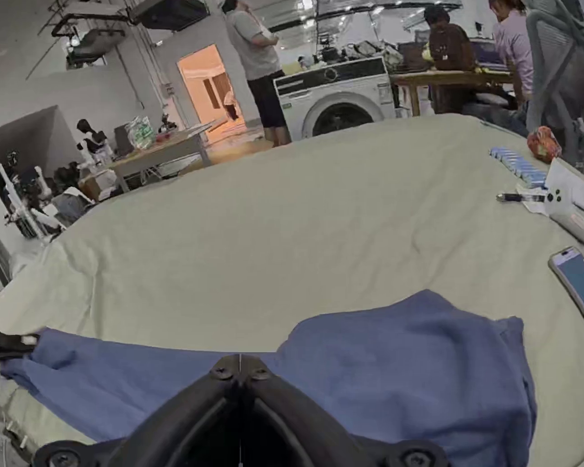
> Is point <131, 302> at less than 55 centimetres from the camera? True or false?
true
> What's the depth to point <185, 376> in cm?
21.0 centimetres
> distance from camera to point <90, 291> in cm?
40.6 centimetres
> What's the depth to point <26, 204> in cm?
181.9 centimetres
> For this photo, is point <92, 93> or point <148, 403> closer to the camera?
point <148, 403>
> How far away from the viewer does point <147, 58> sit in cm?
445.7 centimetres
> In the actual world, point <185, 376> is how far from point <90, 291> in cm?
37.3 centimetres
